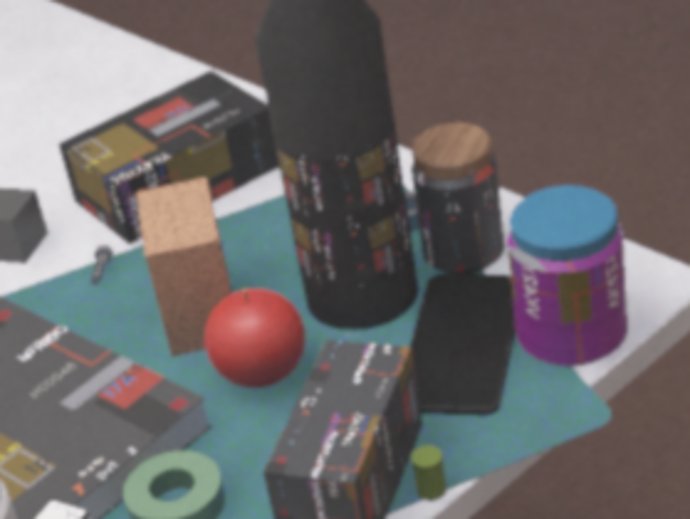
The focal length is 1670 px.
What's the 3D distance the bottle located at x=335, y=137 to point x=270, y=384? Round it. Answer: roughly 19 cm
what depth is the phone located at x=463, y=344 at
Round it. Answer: roughly 121 cm
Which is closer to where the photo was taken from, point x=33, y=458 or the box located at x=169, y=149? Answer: point x=33, y=458
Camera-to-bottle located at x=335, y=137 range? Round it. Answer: roughly 116 cm
